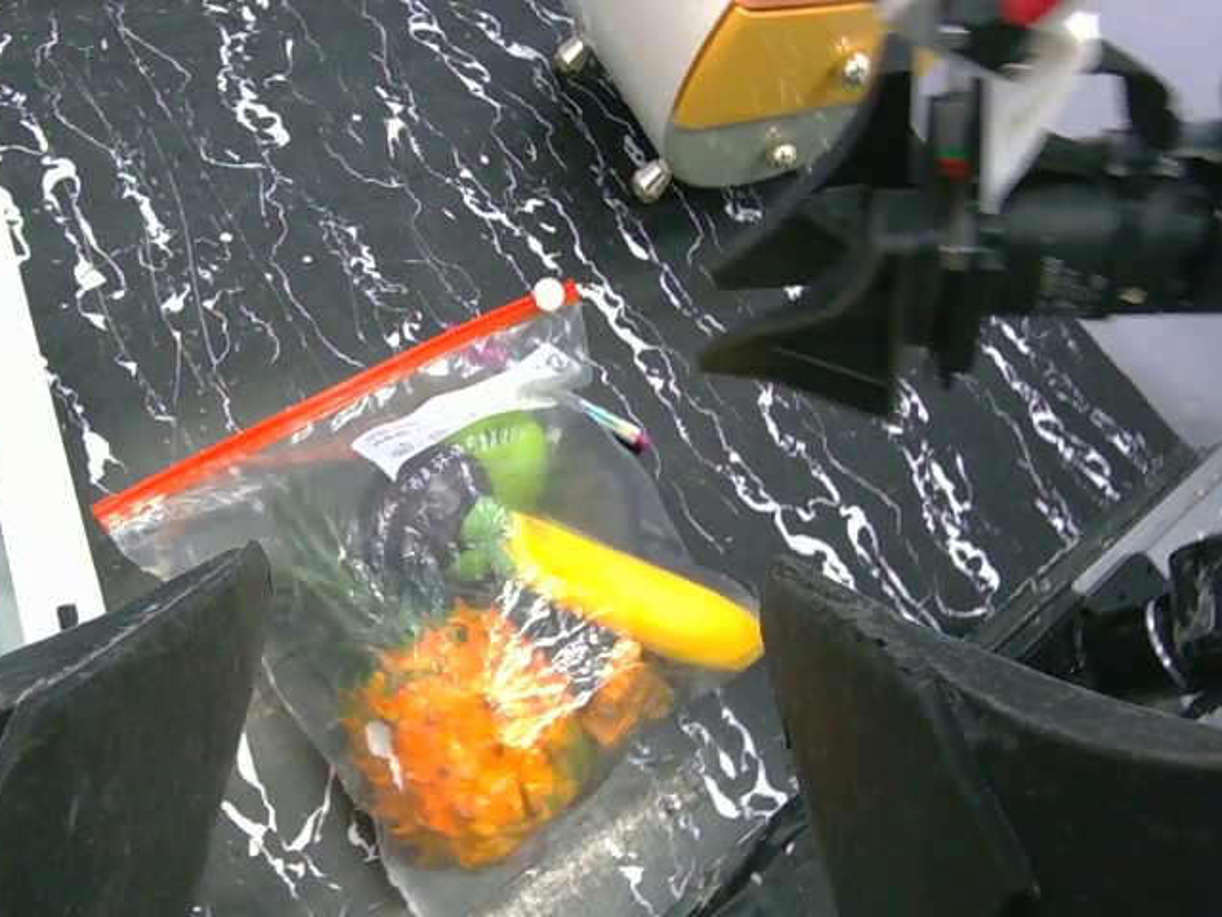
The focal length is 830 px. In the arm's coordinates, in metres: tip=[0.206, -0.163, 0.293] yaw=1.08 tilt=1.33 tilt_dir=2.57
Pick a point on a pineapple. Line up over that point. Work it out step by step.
Pineapple: pixel (472, 734)
Where the gripper would land: (352, 728)
Error right in the image ≈ 0.042 m
Error up in the image ≈ -0.005 m
Image right, in the arm's axes = (cos(yaw), sin(yaw)) = (cos(1.08), sin(1.08)) = (0.471, 0.882)
Image up, in the arm's axes = (-sin(yaw), cos(yaw)) = (-0.882, 0.471)
Move = error right × image right + error up × image up = 0.042 × (0.471, 0.882) + (-0.005) × (-0.882, 0.471) = (0.024, 0.035) m
Target = tip + move = (0.206, -0.163) + (0.024, 0.035) = (0.230, -0.128) m
Length of the move = √(0.024² + 0.035²) = 0.042 m
Lined up before moving (within 0.02 m)? 0.042 ≥ 0.02, so no
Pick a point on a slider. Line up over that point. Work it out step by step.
Slider: pixel (548, 295)
Where the gripper would land: (352, 728)
Error right in the image ≈ 0.093 m
Error up in the image ≈ 0.248 m
Image right, in the arm's axes = (cos(yaw), sin(yaw)) = (cos(1.08), sin(1.08)) = (0.471, 0.882)
Image up, in the arm's axes = (-sin(yaw), cos(yaw)) = (-0.882, 0.471)
Move = error right × image right + error up × image up = 0.093 × (0.471, 0.882) + 0.248 × (-0.882, 0.471) = (-0.175, 0.199) m
Target = tip + move = (0.206, -0.163) + (-0.175, 0.199) = (0.031, 0.036) m
Length of the move = √((-0.175)² + 0.199²) = 0.265 m
Lined up before moving (within 0.02 m)? 0.265 ≥ 0.02, so no
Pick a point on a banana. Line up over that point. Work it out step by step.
Banana: pixel (615, 598)
Where the gripper would land: (352, 728)
Error right in the image ≈ 0.106 m
Error up in the image ≈ 0.056 m
Image right, in the arm's axes = (cos(yaw), sin(yaw)) = (cos(1.08), sin(1.08)) = (0.471, 0.882)
Image up, in the arm's axes = (-sin(yaw), cos(yaw)) = (-0.882, 0.471)
Move = error right × image right + error up × image up = 0.106 × (0.471, 0.882) + 0.056 × (-0.882, 0.471) = (0.001, 0.120) m
Target = tip + move = (0.206, -0.163) + (0.001, 0.120) = (0.207, -0.043) m
Length of the move = √(0.001² + 0.120²) = 0.120 m
Lined up before moving (within 0.02 m)? 0.120 ≥ 0.02, so no
